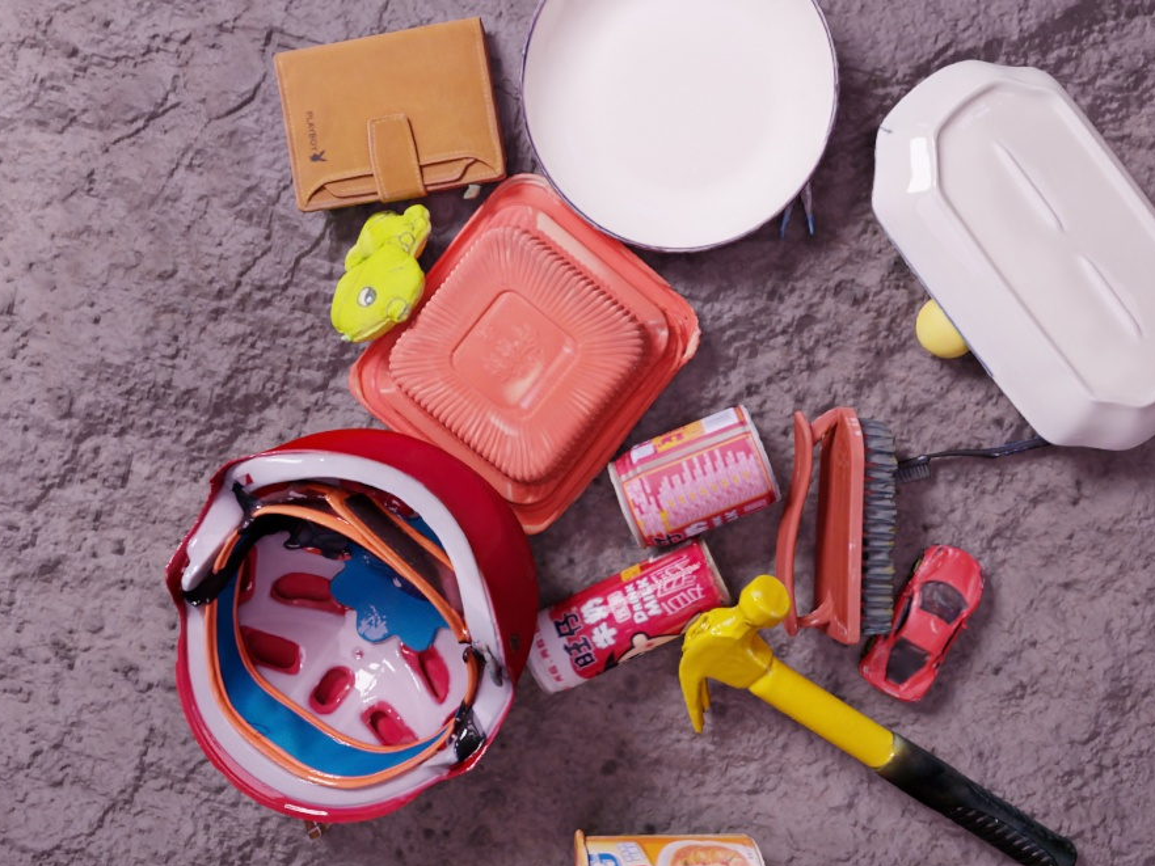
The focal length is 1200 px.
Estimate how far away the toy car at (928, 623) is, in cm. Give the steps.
Opposite edges: (964, 551), (883, 692)
Actual size ≈ 10.6 cm
Size in pixels = √((964 − 883)² + (692 − 551)²) = 163 px
Depth = focal length × actual size ÷ size in pixels = 1200 × 10.6 ÷ 163 = 78.0 cm
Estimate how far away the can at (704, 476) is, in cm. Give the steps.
Opposite edges: (621, 508), (765, 450)
Actual size ≈ 9.8 cm
Size in pixels = √((765 − 621)² + (508 − 450)²) = 155 px
Depth = focal length × actual size ÷ size in pixels = 1200 × 9.8 ÷ 155 = 75.9 cm
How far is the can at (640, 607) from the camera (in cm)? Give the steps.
Opposite edges: (528, 664), (719, 571)
Actual size ≈ 13.5 cm
Size in pixels = √((719 − 528)² + (664 − 571)²) = 212 px
Depth = focal length × actual size ÷ size in pixels = 1200 × 13.5 ÷ 212 = 76.4 cm
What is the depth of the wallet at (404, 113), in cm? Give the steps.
Opposite edges: (286, 135), (495, 99)
Actual size ≈ 13.1 cm
Size in pixels = √((495 − 286)² + (135 − 99)²) = 212 px
Depth = focal length × actual size ÷ size in pixels = 1200 × 13.1 ÷ 212 = 74.2 cm
